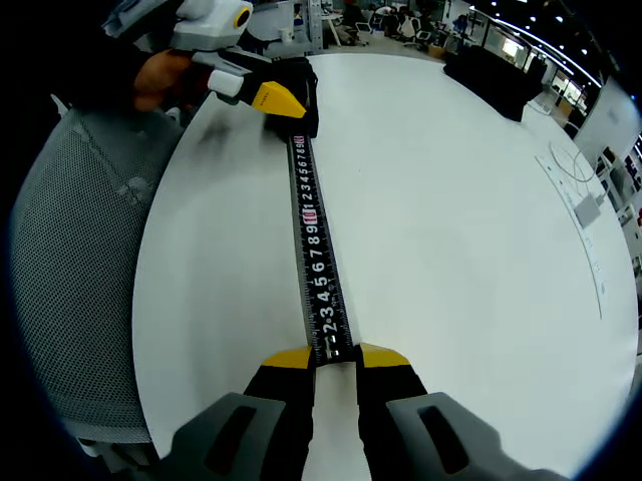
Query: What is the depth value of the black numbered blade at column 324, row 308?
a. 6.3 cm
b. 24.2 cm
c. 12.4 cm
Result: c
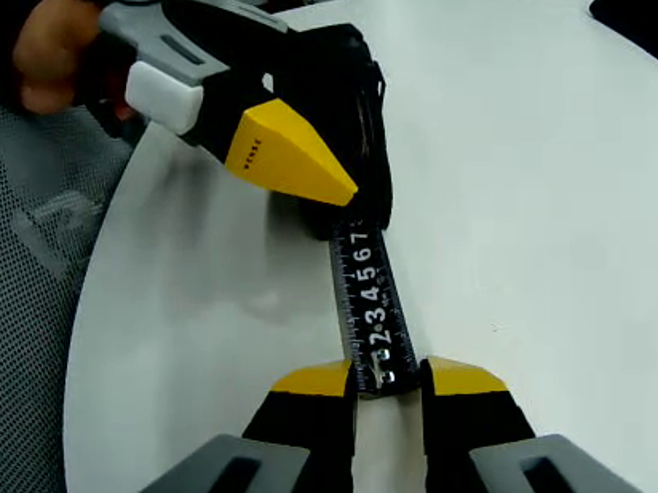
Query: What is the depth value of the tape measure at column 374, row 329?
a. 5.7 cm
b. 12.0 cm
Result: b
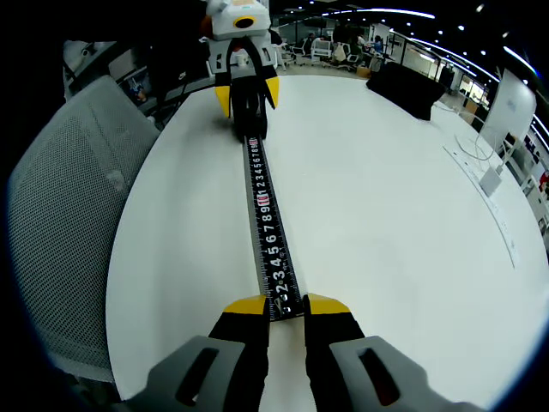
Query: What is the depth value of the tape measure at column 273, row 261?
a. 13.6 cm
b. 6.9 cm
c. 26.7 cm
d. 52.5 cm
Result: a
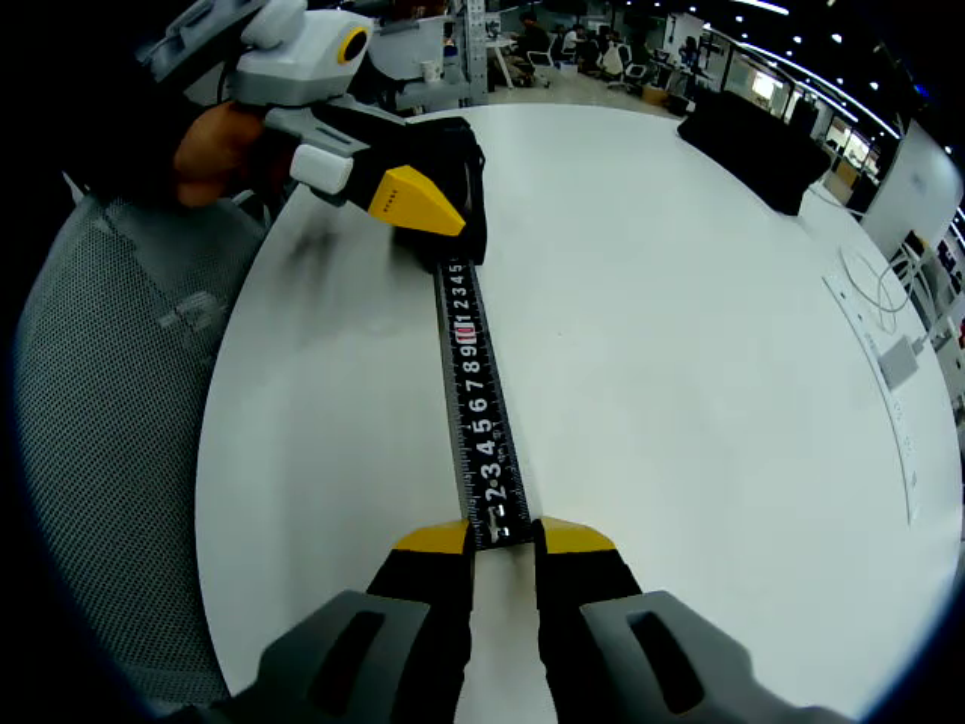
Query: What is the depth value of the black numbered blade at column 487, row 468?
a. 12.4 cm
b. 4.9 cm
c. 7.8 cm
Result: a
